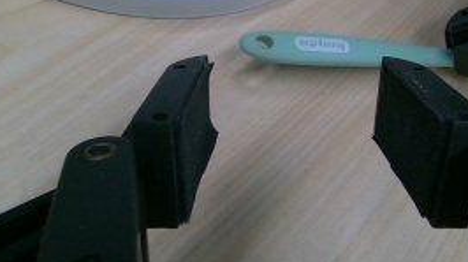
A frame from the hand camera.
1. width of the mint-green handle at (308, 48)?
approximately 1.2 centimeters
